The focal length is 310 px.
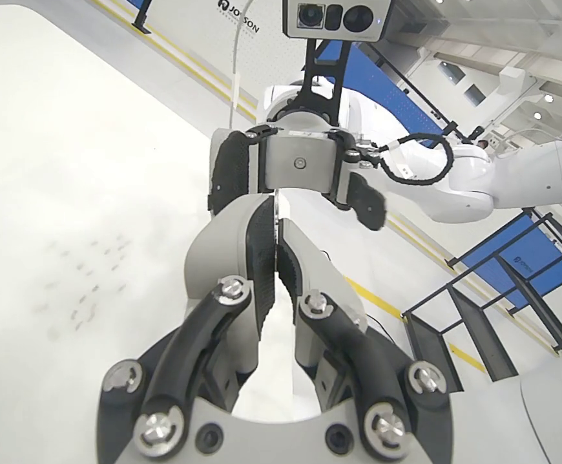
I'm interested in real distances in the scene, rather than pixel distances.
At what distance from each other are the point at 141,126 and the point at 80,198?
0.209m

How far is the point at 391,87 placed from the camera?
2.897 meters

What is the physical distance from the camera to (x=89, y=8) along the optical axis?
234.5 cm

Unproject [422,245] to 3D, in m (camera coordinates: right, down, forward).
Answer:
(1.844, 0.180, 3.997)

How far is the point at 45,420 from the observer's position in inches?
7.53

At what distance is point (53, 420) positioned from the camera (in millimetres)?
194

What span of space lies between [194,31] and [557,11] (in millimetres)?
5218

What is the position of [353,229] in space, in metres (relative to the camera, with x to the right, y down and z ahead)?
(0.692, -0.023, 2.967)

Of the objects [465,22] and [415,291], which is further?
[465,22]

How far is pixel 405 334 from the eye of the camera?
2247mm

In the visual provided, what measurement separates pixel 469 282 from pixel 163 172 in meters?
4.667

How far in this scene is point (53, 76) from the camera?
0.410m

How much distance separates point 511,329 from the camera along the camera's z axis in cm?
407.7

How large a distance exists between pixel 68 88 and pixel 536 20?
22.419 ft

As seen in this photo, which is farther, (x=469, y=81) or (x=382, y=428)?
(x=469, y=81)

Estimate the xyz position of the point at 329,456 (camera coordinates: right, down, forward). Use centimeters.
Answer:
(0.9, 4.3, 5.8)

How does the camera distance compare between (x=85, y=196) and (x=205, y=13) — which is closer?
(x=85, y=196)

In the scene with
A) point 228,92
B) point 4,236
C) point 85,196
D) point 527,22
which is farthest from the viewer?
point 527,22

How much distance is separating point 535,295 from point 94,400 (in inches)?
88.15

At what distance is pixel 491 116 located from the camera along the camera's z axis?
204.91 inches

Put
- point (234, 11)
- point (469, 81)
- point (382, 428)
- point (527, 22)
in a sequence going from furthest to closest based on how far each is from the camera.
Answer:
point (469, 81)
point (527, 22)
point (234, 11)
point (382, 428)

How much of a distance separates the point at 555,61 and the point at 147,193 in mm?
6451

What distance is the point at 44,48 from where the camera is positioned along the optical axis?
43.4 cm
